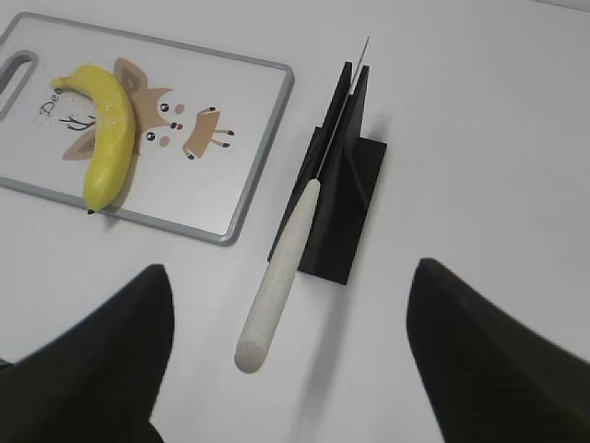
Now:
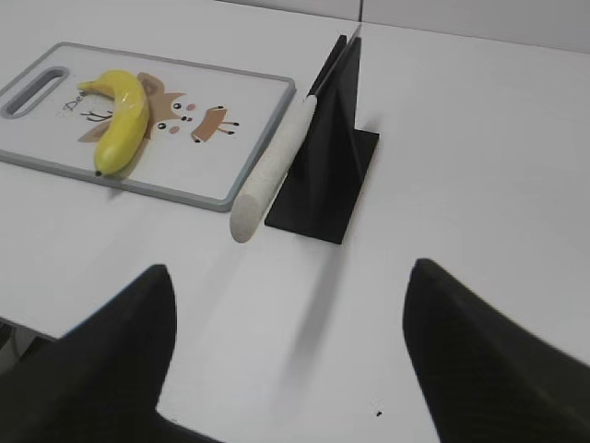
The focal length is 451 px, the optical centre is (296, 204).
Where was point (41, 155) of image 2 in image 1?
[26, 177]
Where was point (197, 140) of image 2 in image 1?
[191, 156]
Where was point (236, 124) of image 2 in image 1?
[231, 133]
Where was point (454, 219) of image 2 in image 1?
[462, 253]
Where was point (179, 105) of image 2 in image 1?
[166, 106]
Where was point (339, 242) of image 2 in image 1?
[344, 282]
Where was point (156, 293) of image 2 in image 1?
on the gripper
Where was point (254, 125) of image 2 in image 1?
[251, 134]
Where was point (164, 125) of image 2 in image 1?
[153, 136]
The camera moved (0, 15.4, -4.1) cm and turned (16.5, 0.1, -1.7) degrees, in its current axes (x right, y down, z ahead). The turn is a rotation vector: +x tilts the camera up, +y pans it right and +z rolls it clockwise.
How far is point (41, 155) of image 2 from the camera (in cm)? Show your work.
In image 1: (26, 177)
Lens distortion: small
Corrected for the turn = (26, 177) rotated by (-16.5, -0.1, 1.7) degrees = (18, 300)
Shift in y = 300 − 155 = 145 px
Pixels from centre = 300 − 204 = 96 px
Depth = (focal length × move down − pixels from centre × move ahead) / shift = (451 × 15.4 − 96 × (-4.1)) / 145 = (6945.4 − (-393.6)) / 145 = 7339 / 145 = 50.6 cm
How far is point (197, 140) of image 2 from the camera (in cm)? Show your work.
In image 1: (191, 156)
Lens distortion: small
Corrected for the turn = (191, 156) rotated by (-16.5, -0.1, 1.7) degrees = (189, 284)
Shift in y = 284 − 140 = 144 px
Pixels from centre = 284 − 204 = 80 px
Depth = (focal length × move down − pixels from centre × move ahead) / shift = (451 × 15.4 − 80 × (-4.1)) / 144 = (6945.4 − (-328)) / 144 = 7273.4 / 144 = 50.5 cm
